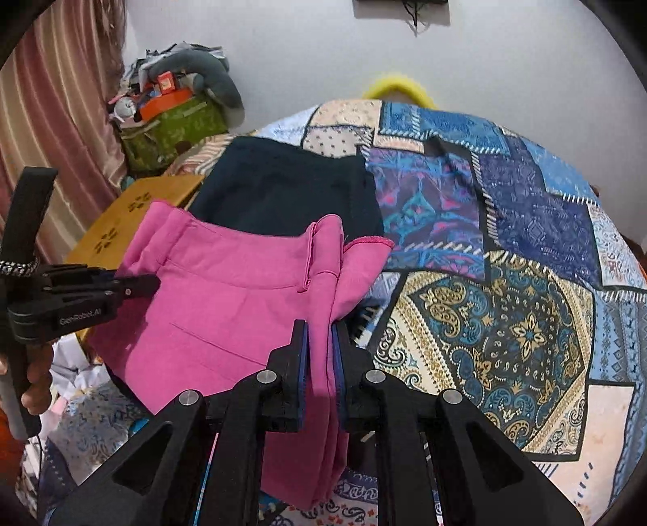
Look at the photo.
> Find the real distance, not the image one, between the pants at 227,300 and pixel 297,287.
5.3 cm
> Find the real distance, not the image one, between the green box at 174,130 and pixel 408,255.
128.6 cm
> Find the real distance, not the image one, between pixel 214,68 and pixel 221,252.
135.0 cm
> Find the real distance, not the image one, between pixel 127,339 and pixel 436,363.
23.5 cm
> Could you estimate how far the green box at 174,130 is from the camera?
96.7 cm
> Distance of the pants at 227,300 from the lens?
16.3 cm
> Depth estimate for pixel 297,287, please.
14.7 cm
